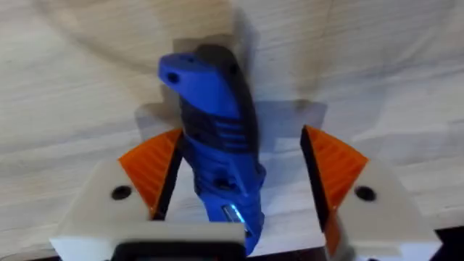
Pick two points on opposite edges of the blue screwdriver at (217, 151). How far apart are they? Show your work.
True span ≈ 5.7 cm
Edge pixels: (187, 161), (258, 139)
Span in pixels = sqrt((258 - 187)^2 + (161 - 139)^2) = 74 px
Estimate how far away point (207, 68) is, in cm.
15.0
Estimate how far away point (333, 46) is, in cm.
18.2
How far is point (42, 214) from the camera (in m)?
0.262
